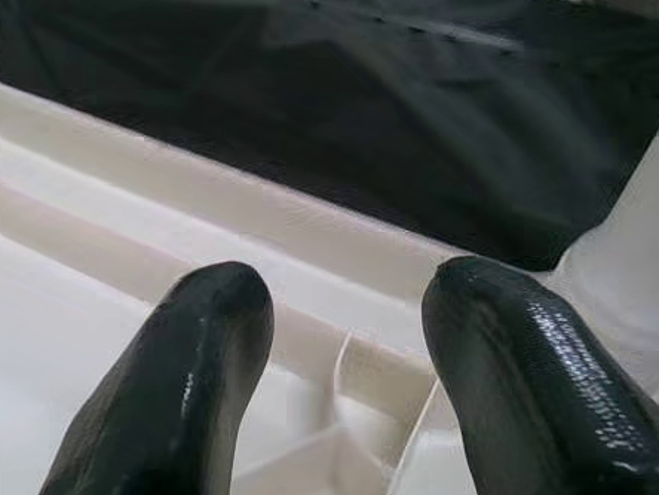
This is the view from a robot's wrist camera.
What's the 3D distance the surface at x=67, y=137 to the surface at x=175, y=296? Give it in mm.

203mm

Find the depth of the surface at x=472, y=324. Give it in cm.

8.0cm

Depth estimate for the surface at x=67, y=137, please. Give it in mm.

254mm

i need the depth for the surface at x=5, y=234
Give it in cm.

23.4cm

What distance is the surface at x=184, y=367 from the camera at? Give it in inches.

2.5in

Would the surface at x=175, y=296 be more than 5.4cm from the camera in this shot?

Yes

